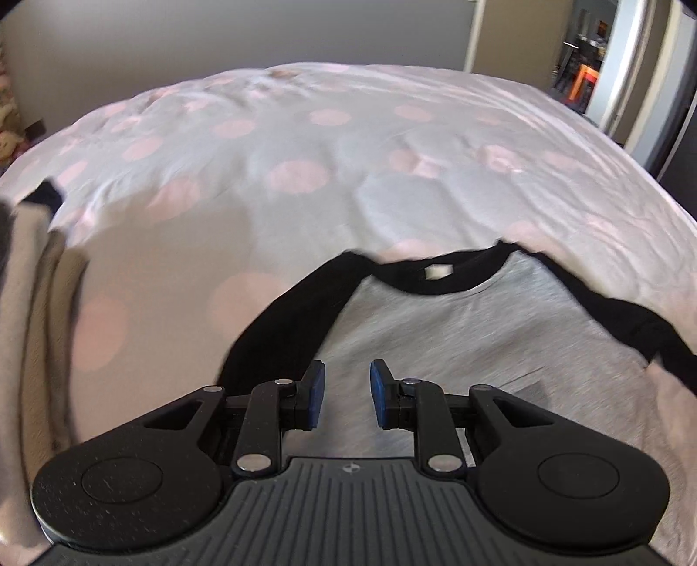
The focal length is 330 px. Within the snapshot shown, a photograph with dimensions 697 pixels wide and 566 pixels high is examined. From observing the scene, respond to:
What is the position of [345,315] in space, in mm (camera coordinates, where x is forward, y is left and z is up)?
(239, 3, -18)

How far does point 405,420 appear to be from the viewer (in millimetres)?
97

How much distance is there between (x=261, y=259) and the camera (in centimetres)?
27.7

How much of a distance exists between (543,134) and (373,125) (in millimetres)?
373

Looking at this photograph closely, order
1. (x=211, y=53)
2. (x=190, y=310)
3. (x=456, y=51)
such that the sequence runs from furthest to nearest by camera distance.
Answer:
(x=456, y=51), (x=211, y=53), (x=190, y=310)

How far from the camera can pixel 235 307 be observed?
0.808 ft

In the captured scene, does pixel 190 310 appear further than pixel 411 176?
No

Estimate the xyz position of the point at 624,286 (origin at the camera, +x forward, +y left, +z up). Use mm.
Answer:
(291, -336, 6)

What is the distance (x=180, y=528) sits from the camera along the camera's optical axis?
3.8 cm

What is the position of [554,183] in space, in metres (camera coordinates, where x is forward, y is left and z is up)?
(0.403, -0.310, 0.164)

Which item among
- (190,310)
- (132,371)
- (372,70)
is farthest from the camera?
(372,70)

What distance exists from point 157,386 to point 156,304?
0.07 metres

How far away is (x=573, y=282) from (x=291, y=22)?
1.51 metres

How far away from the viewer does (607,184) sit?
436 millimetres

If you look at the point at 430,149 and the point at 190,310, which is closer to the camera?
the point at 190,310

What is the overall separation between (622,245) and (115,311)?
60.7 centimetres

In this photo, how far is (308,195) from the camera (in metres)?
0.34

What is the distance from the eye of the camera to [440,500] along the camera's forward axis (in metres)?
0.05

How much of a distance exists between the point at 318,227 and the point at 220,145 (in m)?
0.23

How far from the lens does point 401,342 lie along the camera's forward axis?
23.6cm

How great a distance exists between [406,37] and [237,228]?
5.037 ft

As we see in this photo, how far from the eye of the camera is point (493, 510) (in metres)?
0.04
